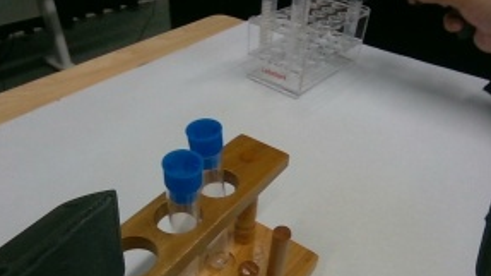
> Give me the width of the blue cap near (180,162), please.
about 14 mm
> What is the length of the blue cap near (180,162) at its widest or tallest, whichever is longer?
about 22 mm
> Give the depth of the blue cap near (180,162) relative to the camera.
about 149 mm
